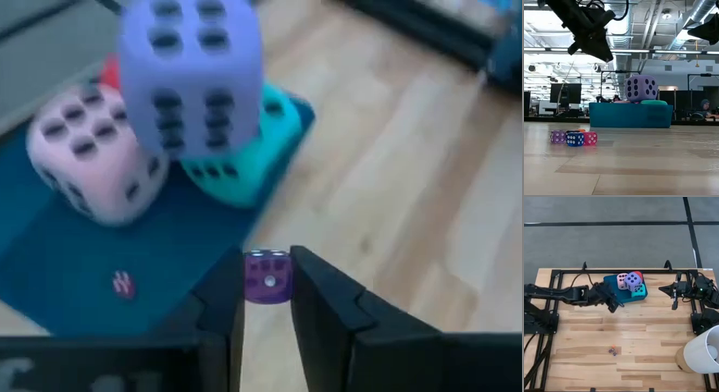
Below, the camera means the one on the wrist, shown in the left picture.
Depth comparison of the spot at pixel 519,209 and the small purple die at 265,274: the farther is the spot at pixel 519,209.
Out of the spot at pixel 19,44 and the spot at pixel 165,70, closest to the camera is the spot at pixel 165,70.
Of the spot at pixel 114,27 and the spot at pixel 176,172, the more distant from the viewpoint is the spot at pixel 114,27.
Of the two, the spot at pixel 186,177 and the spot at pixel 458,113, the one nearest the camera is the spot at pixel 186,177.
